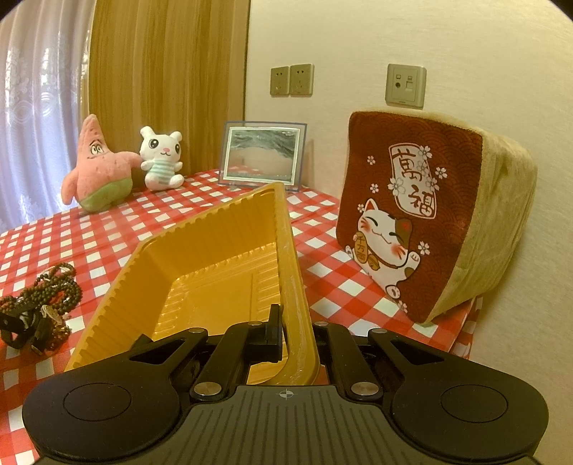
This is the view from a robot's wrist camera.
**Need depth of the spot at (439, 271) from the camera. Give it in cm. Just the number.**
24.7

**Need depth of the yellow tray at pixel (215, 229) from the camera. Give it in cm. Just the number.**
30.0

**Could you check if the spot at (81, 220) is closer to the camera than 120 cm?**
Yep

